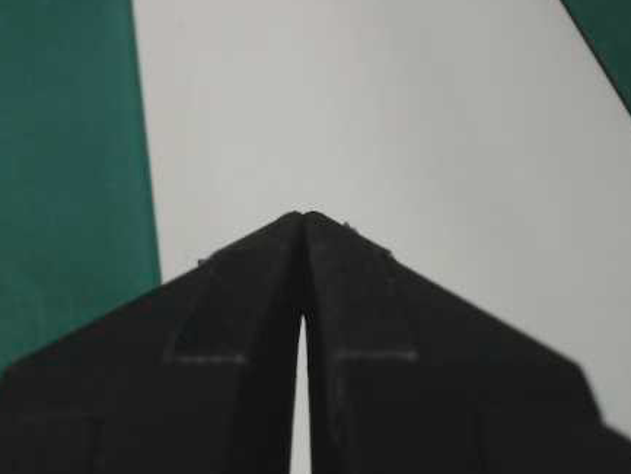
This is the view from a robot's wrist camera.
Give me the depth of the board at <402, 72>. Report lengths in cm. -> 44 cm
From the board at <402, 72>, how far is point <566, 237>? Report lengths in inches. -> 5 in
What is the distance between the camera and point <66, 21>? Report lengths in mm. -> 473 mm
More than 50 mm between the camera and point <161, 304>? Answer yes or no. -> yes
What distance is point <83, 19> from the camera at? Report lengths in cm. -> 47 cm
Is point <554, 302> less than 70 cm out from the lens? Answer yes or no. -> yes
